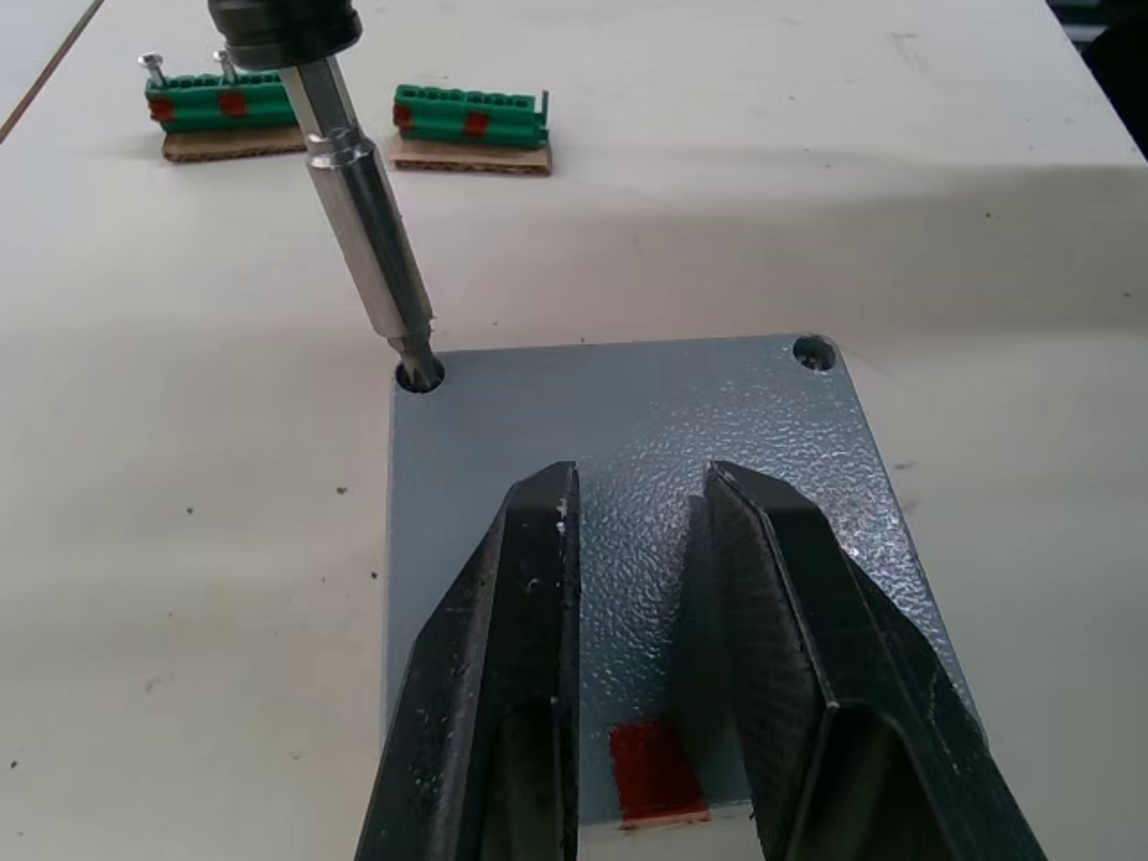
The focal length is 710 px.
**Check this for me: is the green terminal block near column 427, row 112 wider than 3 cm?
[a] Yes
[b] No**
[b] No

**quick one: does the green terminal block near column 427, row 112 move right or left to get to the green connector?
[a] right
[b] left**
[b] left

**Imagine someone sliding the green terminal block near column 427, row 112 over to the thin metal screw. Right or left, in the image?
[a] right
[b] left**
[b] left

